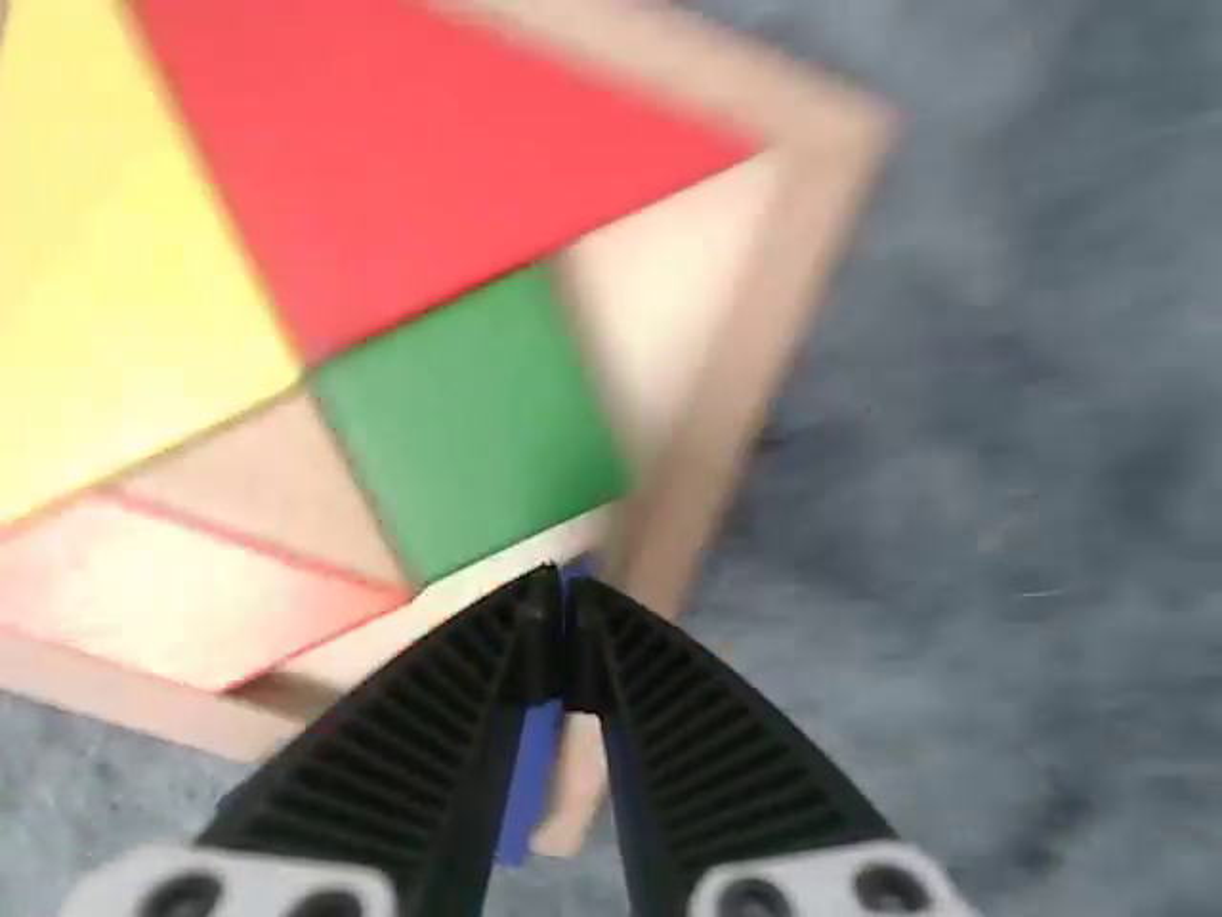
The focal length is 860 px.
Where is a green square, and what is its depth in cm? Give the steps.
Location: (464, 415)
Endpoints: (357, 478), (585, 376)
Span in pixels = sqrt((585 - 357)^2 + (478 - 376)^2) = 250 px
Physical span: about 3.7 cm
Distance = focal length * physical span / span in pixels = 860 * 3.7 / 250 = 12.7 cm
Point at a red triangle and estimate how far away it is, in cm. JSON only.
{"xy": [401, 153], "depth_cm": 12.1}
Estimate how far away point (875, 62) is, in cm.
12.9
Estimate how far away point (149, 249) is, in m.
0.123
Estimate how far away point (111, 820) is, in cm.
14.8
